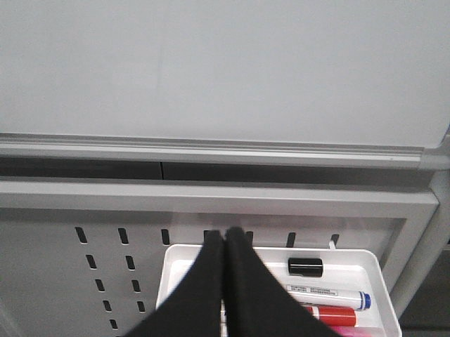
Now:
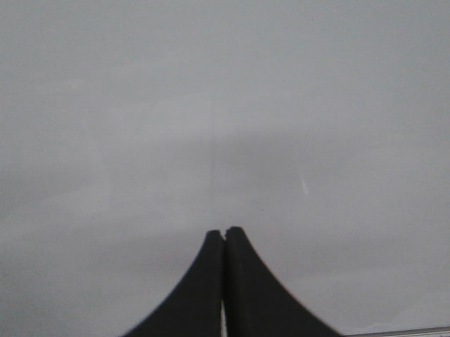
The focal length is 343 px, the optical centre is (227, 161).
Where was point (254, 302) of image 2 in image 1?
on the gripper
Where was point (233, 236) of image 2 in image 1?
on the gripper
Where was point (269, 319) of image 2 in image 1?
on the gripper
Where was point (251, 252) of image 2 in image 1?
on the gripper
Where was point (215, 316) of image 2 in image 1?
on the gripper
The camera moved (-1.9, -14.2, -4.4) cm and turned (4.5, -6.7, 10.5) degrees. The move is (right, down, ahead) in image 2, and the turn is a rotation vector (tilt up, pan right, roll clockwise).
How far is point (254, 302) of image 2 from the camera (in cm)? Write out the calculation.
In image 1: it moves with the camera, so can't triangulate
Depth by eye ≈ 7.2 cm
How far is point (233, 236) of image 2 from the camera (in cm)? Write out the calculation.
In image 1: it moves with the camera, so can't triangulate
Depth by eye ≈ 10.7 cm
